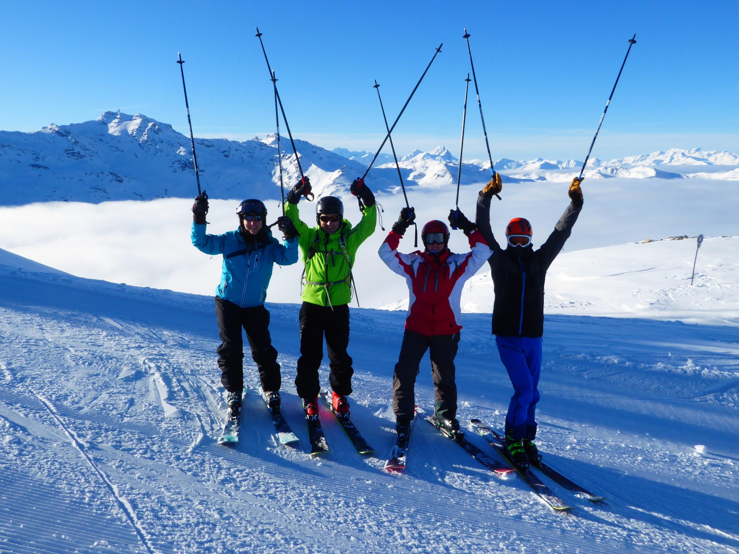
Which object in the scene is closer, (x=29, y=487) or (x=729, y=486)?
(x=29, y=487)

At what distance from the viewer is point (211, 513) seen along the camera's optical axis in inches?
99.8

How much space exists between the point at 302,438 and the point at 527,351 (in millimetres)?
1844

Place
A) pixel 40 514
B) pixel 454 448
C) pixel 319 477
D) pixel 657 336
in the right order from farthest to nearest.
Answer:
pixel 657 336, pixel 454 448, pixel 319 477, pixel 40 514

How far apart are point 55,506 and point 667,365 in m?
6.53

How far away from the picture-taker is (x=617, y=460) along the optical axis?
374cm

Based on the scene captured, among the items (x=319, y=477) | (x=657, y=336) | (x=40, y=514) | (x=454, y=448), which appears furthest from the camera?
(x=657, y=336)

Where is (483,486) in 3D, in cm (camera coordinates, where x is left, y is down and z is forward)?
(-77, 141, 311)

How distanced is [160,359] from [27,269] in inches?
219

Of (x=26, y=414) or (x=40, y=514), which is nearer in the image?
(x=40, y=514)

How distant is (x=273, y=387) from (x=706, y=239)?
2982cm

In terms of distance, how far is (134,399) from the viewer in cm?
386

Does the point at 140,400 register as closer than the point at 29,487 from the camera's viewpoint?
No

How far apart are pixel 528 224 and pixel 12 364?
15.3 feet

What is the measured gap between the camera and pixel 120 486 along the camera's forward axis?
267 cm

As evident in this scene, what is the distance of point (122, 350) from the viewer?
506 centimetres

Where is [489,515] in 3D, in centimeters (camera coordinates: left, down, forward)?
(-73, 145, 279)

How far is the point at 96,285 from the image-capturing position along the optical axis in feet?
26.1

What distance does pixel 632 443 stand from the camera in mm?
4154

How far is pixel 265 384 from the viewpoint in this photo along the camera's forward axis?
12.7 ft

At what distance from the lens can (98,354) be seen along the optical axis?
15.8 ft

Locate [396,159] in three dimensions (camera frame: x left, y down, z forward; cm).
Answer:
(-33, -142, 562)

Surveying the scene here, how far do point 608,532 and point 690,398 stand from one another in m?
3.39
